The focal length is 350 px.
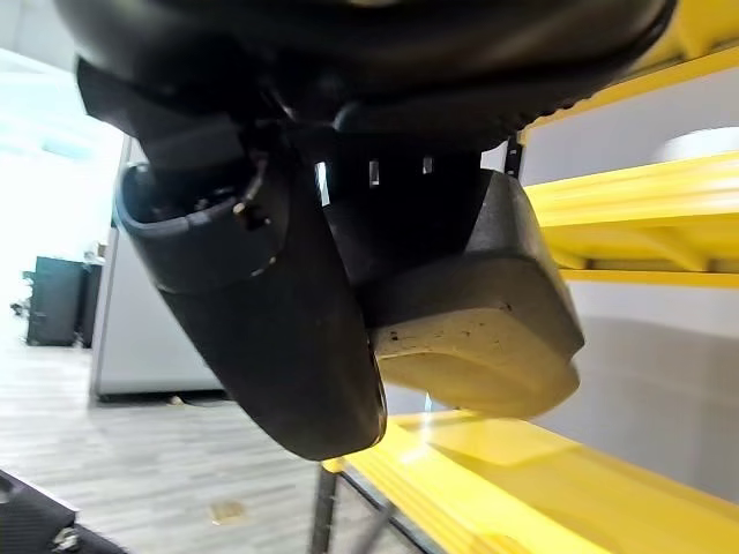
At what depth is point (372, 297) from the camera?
0.269ft

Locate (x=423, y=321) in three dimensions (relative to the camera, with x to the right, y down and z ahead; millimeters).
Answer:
(13, 8, 83)

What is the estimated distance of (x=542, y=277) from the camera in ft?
0.276

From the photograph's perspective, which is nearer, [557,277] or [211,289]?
[211,289]

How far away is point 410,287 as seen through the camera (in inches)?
3.18

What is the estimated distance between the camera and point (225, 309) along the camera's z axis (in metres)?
0.061

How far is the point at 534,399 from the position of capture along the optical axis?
0.128m

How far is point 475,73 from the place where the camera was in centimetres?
4.7

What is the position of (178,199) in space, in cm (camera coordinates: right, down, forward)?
(-3.0, -1.4, 5.6)

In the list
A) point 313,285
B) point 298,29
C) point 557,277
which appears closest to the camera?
point 298,29

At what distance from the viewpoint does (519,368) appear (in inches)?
4.28

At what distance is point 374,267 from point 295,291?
2.9 centimetres

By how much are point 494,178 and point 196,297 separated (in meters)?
0.079

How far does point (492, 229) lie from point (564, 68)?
3.9cm

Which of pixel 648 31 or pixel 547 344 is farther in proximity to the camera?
pixel 547 344

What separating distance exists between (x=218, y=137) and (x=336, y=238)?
0.162ft

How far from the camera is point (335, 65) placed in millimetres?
45

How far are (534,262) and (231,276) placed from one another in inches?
2.61

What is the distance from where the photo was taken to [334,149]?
0.067 m

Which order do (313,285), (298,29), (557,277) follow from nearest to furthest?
(298,29) → (313,285) → (557,277)

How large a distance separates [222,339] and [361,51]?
0.052 meters

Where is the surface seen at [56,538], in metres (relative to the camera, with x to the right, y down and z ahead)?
(-0.210, 0.170, 0.230)

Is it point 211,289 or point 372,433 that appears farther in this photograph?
point 372,433
